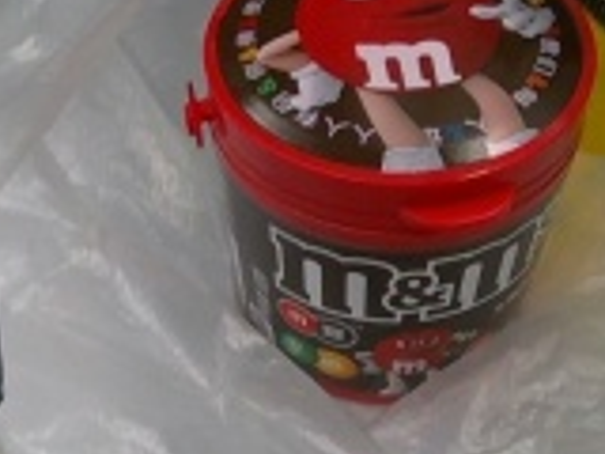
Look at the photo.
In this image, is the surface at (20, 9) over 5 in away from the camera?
yep

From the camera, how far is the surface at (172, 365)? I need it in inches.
Along the camera's viewing axis, the surface at (172, 365) is 7.1 in out.

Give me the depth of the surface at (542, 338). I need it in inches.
The surface at (542, 338) lies at roughly 7.1 in from the camera.

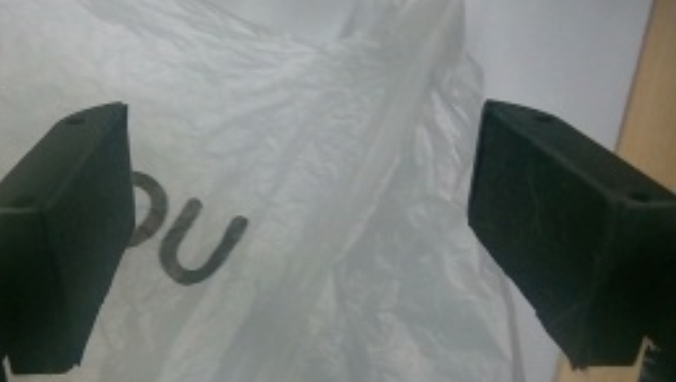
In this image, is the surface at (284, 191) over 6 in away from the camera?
yep

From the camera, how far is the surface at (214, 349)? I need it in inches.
Along the camera's viewing axis, the surface at (214, 349) is 8.6 in out.

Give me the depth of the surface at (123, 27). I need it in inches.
The surface at (123, 27) lies at roughly 10.9 in from the camera.

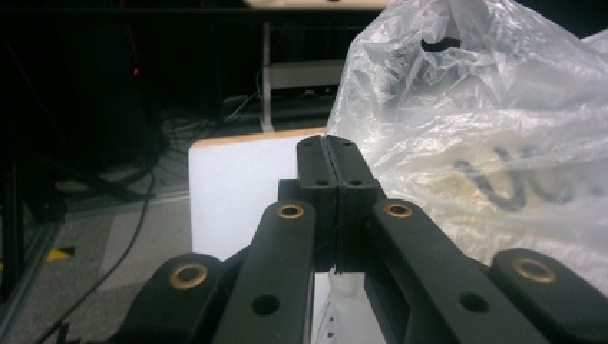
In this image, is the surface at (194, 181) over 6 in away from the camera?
yep

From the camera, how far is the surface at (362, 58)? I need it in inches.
Along the camera's viewing axis, the surface at (362, 58) is 6.6 in out.

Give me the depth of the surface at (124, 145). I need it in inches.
The surface at (124, 145) lies at roughly 56.4 in from the camera.

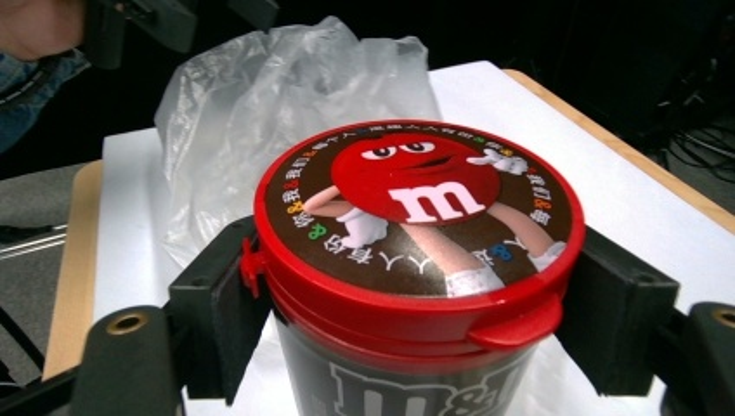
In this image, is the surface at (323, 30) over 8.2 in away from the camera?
yep

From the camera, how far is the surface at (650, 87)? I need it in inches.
Along the camera's viewing axis, the surface at (650, 87) is 51.0 in out.

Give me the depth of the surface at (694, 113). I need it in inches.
The surface at (694, 113) lies at roughly 59.8 in from the camera.

